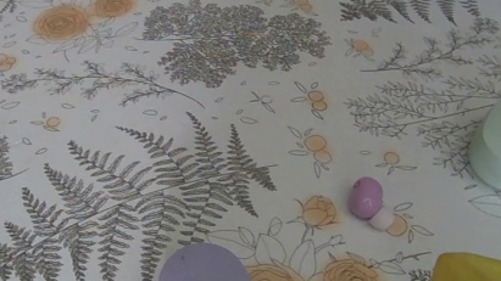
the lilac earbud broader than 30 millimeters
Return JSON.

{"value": false}

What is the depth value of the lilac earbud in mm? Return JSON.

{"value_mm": 241}

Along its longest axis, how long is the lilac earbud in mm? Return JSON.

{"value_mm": 26}

